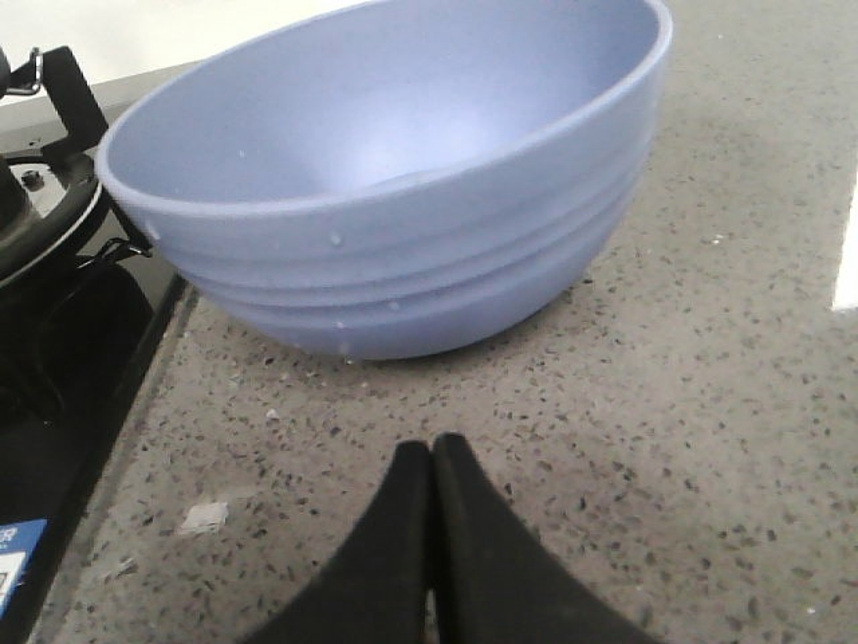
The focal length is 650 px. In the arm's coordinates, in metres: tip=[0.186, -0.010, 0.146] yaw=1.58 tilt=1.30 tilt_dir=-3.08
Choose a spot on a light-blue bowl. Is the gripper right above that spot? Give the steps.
Light-blue bowl: at (424, 106)
Going straight down, the gripper lands at: (470, 581)
Gap right in the image ≈ 0.001 m
Gap up in the image ≈ 0.180 m
Image right, in the arm's axes = (cos(yaw), sin(yaw)) = (cos(1.58), sin(1.58)) = (-0.009, 1.000)
Image up, in the arm's axes = (-sin(yaw), cos(yaw)) = (-1.000, -0.009)
Move = gap right * image right + gap up * image up = 0.001 * (-0.009, 1.000) + 0.180 * (-1.000, -0.009) = (-0.180, -0.001) m
New position = tip + move = (0.186, -0.010) + (-0.180, -0.001) = (0.006, -0.011) m
Distance to move = sqrt((-0.180)^2 + (-0.001)^2) = 0.180 m
Lined up (within 0.02 m)? 0.180 >= 0.02, so no
